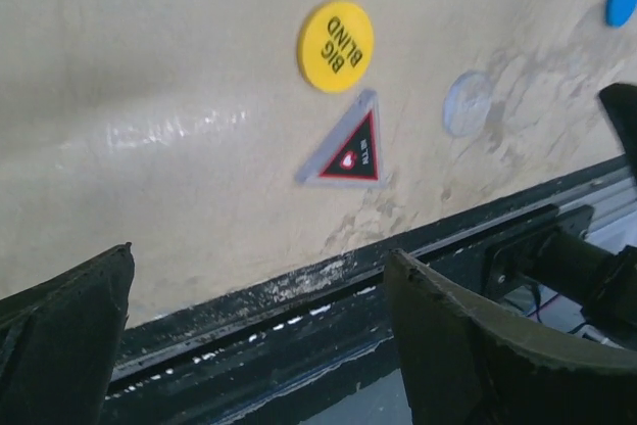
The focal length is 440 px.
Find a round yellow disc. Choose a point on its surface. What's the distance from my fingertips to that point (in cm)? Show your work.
Where the fingertips would meet: pixel (258, 255), depth ≈ 14.8 cm
Round yellow disc: pixel (337, 36), depth ≈ 24.1 cm
Forward = object depth − fingertip depth = 24.1 − 14.8 = 9.3 cm
Right of the fingertips ≈ 3.8 cm
Down from the fingertips ≈ -10.5 cm
Straight-line distance = √(forward² + right² + down²) = √(9.3² + 3.8² + (-10.5)²) = 14.5 cm
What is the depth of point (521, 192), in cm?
43.5
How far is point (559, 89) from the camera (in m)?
0.400
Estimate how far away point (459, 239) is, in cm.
40.6
